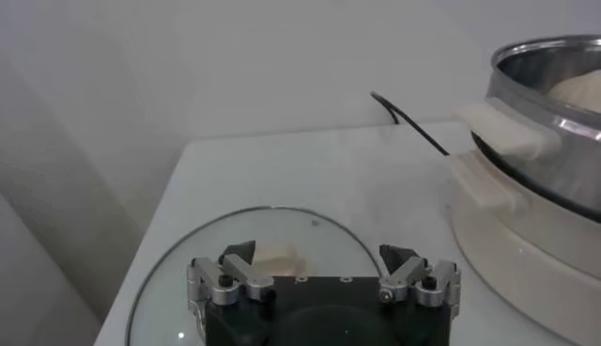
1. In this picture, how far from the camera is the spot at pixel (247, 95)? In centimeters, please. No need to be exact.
61 centimeters.
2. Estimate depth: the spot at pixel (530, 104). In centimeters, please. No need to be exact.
25 centimeters.
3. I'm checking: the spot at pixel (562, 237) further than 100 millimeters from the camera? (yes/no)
Yes.
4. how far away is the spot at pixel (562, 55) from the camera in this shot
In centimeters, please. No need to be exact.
36 centimeters.
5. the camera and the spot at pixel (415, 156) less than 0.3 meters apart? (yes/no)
No.
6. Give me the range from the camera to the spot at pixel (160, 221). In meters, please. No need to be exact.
0.45 meters.
